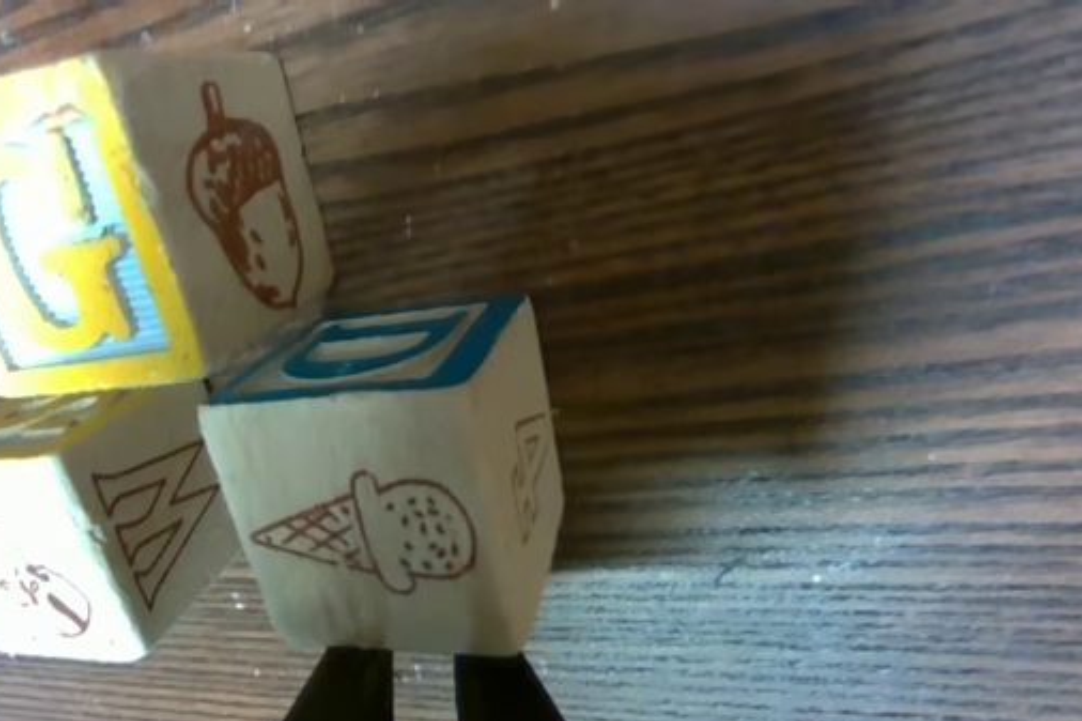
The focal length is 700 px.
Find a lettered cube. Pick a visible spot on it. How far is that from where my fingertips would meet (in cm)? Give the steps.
Where the fingertips would meet: at (441, 637), depth ~ 9.5 cm
Lettered cube: at (379, 428), depth ~ 6.3 cm
Ahead = object depth - fingertip depth = 6.3 - 9.5 = -3.2 cm
Right of the fingertips ~ -0.6 cm
Down from the fingertips ~ -3.1 cm
Straight-line distance = sqrt(ahead**2 + right**2 + down**2) = sqrt((-3.2)**2 + (-0.6)**2 + (-3.1)**2) = 4.5 cm
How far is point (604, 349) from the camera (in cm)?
8.6
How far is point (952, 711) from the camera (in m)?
0.092
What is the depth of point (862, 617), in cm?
9.0
